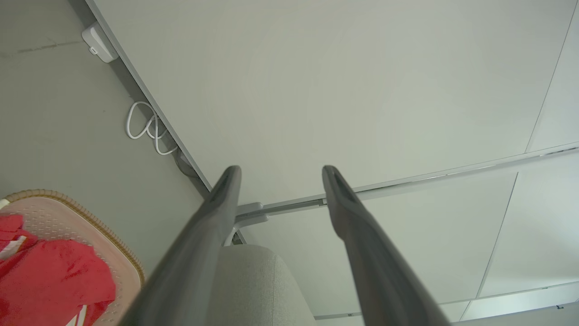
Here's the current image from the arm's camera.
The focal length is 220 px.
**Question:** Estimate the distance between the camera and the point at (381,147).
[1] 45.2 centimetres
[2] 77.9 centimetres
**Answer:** 2

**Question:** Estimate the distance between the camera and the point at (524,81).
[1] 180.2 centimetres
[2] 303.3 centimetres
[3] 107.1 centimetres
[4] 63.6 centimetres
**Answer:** 4

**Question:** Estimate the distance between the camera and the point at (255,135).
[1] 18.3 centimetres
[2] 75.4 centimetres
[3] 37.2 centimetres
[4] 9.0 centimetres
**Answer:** 2

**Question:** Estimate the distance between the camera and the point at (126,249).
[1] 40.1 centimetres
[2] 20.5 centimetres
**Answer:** 1

